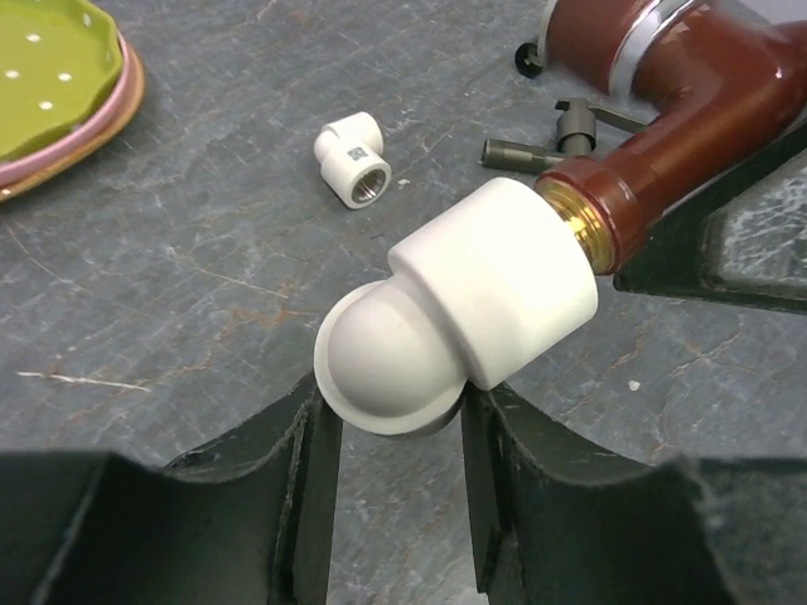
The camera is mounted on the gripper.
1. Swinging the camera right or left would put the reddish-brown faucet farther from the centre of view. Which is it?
left
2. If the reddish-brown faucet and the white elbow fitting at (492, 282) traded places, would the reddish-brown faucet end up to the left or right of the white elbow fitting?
left
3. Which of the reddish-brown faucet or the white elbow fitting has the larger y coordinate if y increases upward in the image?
the reddish-brown faucet
